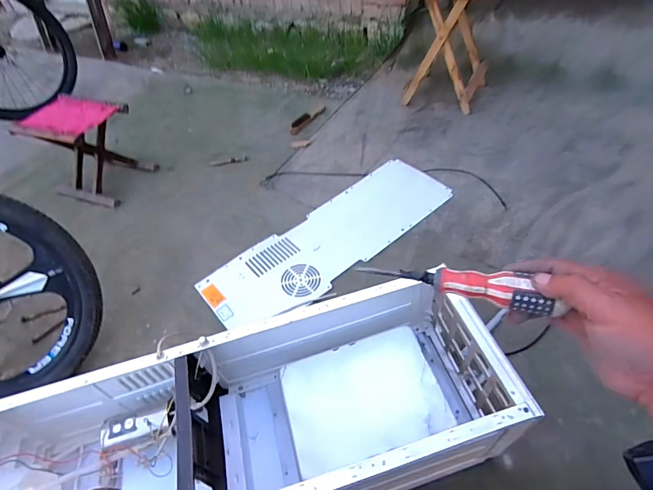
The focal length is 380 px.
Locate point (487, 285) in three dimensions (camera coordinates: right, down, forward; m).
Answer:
(0.143, 0.036, 0.335)

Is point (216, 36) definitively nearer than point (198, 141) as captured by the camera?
No

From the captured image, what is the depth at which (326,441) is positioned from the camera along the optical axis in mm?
679

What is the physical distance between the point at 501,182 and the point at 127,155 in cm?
147.9

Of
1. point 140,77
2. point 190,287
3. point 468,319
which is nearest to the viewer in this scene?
point 468,319

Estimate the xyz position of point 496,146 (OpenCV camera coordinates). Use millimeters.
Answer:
(667, -384, 1485)

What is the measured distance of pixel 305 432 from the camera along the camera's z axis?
686 millimetres

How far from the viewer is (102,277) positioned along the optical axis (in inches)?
45.81

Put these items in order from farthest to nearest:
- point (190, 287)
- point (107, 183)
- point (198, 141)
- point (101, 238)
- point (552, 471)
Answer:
point (198, 141)
point (107, 183)
point (101, 238)
point (190, 287)
point (552, 471)

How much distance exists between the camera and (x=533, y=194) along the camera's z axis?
126.7 cm

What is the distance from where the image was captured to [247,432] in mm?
790

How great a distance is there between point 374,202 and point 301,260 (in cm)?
33.7

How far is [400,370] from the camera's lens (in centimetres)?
73.0

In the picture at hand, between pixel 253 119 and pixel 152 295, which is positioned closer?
pixel 152 295

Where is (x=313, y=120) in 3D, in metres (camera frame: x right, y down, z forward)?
(-0.058, -0.554, 1.689)

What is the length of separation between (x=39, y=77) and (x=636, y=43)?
116.22 inches

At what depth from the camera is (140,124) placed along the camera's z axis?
174.5cm

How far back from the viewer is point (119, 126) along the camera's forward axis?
68.17 inches

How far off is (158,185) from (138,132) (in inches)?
16.24

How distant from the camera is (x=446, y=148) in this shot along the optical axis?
150.5 centimetres

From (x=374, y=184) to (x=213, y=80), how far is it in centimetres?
123.7

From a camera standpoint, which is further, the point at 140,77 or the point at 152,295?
the point at 140,77

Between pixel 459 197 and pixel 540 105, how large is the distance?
66.9 cm
